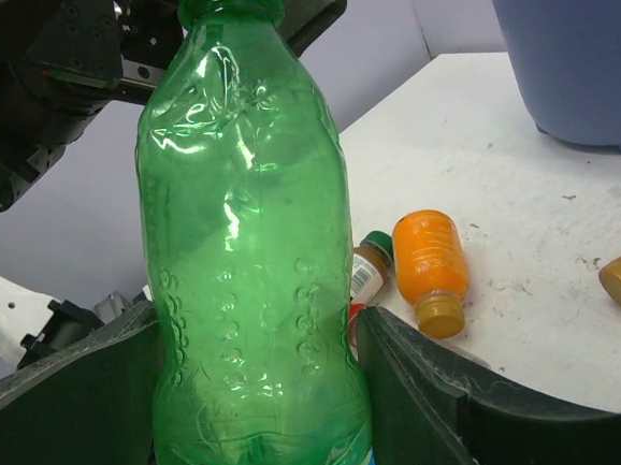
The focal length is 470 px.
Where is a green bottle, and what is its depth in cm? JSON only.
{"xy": [260, 407], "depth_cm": 10.9}
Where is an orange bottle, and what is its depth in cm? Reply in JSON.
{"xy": [431, 267], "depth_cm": 40.7}
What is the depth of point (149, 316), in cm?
12.8
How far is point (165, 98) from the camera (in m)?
0.118
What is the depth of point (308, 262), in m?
0.112
